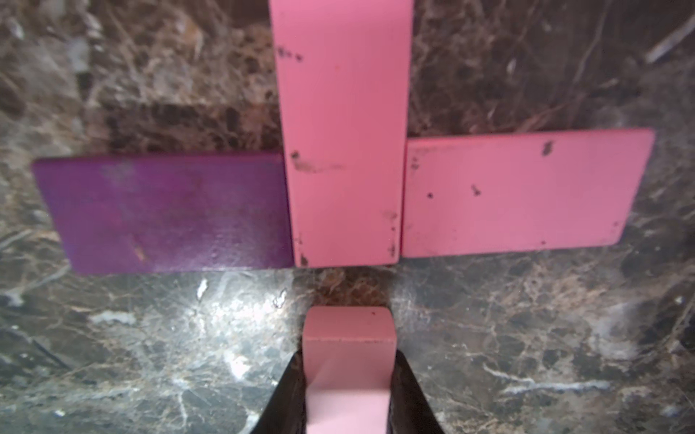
Input: 0.1 metres: is the side pink block at column 514, row 195 farther than that from the camera?
Output: nope
Input: Find the depth of the purple block at column 166, row 214. Answer in m.
Output: 0.061 metres
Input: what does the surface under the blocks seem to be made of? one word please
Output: marble
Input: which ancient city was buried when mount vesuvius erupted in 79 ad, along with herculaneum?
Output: pompeii
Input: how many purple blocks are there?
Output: there is one purple block.
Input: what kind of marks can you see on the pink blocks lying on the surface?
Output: they have small dark chips and scuffs on them.
Input: For this image, determine the depth of the light pink block at column 348, row 326. Answer in m.
Output: 0.079 metres
